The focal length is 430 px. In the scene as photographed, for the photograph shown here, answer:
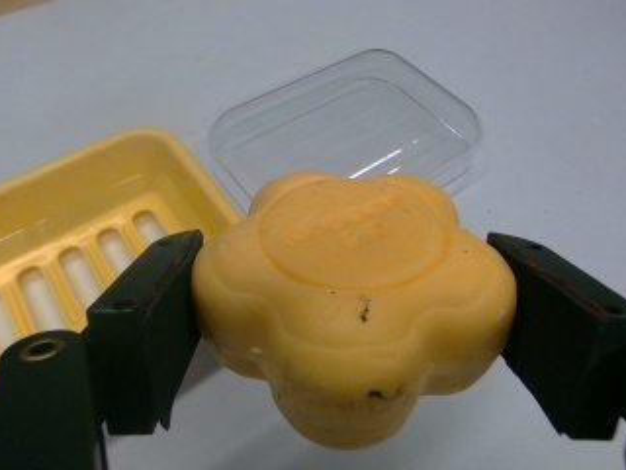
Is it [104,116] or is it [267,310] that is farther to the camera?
[104,116]

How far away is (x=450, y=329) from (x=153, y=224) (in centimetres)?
15.9

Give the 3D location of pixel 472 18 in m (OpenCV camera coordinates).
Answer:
(0.118, -0.161, 0.317)

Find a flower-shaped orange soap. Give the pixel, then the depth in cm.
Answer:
(353,298), 6.9 cm

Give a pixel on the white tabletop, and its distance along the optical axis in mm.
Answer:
(572,96), 272 mm

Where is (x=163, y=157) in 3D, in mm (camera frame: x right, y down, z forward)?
(-68, -35, 191)

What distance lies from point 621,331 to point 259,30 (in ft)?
0.960

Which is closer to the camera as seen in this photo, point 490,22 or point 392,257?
point 392,257

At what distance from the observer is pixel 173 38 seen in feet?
0.943

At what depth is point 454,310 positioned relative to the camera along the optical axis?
7.2 centimetres

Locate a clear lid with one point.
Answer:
(355, 124)

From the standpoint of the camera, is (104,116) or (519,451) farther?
(104,116)

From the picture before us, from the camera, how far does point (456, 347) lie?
73mm

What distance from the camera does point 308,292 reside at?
70 millimetres

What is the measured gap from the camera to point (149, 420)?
0.068 metres

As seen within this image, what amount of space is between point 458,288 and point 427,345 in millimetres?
11

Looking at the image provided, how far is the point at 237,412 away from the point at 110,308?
0.110 metres

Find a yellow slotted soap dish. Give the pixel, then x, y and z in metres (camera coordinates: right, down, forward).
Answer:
(34, 243), at (-0.122, 0.004, 0.181)

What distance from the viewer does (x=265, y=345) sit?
0.241 ft

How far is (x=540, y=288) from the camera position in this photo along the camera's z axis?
7.7cm

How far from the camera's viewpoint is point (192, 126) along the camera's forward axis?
0.242 meters
